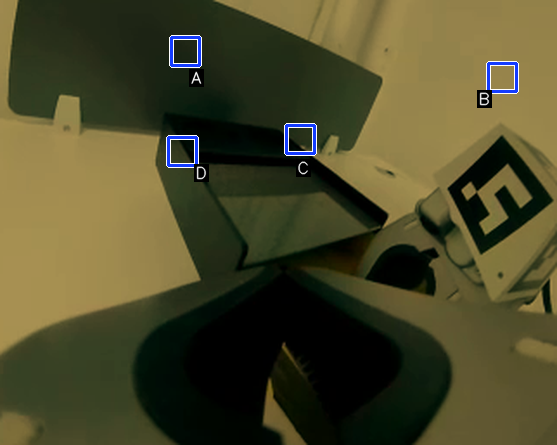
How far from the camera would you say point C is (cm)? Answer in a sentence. The image puts point C at a depth of 60.3 cm.
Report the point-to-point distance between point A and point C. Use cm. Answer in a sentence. The distance from point A to point C is 34.3 cm.
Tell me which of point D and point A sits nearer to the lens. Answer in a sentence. Out of point D and point A, closest to the camera is point D.
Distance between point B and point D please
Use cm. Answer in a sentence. As the crow flies, point B to point D is 89.8 cm.
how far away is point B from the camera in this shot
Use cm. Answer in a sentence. The range from the camera to point B is 55.2 cm.
